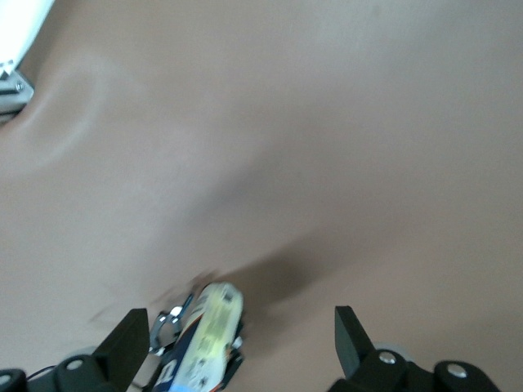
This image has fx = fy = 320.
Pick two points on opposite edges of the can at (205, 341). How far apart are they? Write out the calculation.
Actual span ≈ 7.5 cm
Edges: (180, 333), (231, 350)
Apparent span = sqrt((231 - 180)^2 + (350 - 333)^2) = 54 px
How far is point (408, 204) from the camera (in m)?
0.427
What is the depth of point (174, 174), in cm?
46.0
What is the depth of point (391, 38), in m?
0.358
